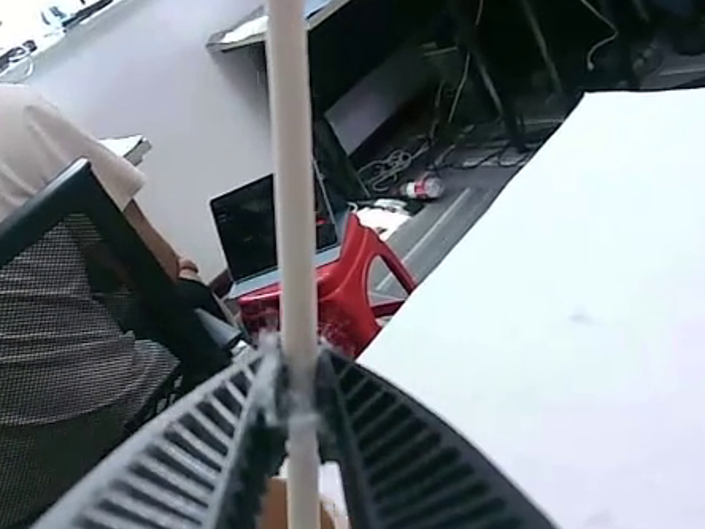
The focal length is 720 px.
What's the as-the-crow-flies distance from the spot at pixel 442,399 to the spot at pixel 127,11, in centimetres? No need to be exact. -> roughly 220 centimetres
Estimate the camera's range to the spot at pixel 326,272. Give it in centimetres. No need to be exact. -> roughly 144 centimetres
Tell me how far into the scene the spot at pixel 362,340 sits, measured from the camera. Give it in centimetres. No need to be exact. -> roughly 147 centimetres
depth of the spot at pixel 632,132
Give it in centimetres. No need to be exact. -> roughly 70 centimetres
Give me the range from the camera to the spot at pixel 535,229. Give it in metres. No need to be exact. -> roughly 0.65 metres
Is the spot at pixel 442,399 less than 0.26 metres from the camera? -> no
